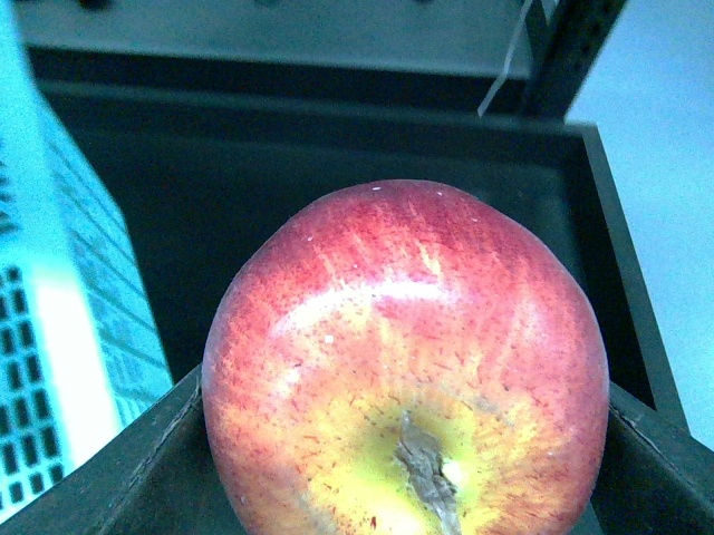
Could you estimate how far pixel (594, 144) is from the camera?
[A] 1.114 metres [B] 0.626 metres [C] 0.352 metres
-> [B] 0.626 metres
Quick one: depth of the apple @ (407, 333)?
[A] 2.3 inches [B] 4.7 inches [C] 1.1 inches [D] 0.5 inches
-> [A] 2.3 inches
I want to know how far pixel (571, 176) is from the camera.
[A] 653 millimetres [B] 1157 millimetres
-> [A] 653 millimetres
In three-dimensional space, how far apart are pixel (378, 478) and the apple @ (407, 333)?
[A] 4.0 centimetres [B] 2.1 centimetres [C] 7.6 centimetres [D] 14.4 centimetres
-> [B] 2.1 centimetres
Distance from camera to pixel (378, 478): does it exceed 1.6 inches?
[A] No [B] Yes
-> [B] Yes
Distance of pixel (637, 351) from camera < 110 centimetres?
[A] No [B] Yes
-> [B] Yes
